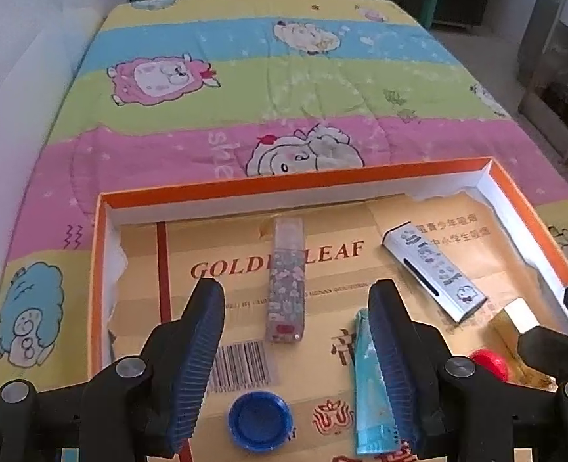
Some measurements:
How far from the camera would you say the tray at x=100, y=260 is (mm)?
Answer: Approximately 222 millimeters.
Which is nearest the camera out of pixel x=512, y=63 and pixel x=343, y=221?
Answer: Pixel x=343, y=221 is closer to the camera.
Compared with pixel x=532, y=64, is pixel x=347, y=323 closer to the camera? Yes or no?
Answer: Yes
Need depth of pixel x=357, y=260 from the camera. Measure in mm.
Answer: I'd estimate 264 millimeters.
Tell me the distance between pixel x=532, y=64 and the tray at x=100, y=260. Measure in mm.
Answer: Around 1822 millimeters.
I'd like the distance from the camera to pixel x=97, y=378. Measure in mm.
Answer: Around 77 millimeters.
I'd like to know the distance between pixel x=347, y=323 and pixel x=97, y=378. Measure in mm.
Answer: Estimated: 172 millimeters.
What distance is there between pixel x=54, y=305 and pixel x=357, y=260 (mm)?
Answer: It's about 197 millimeters.
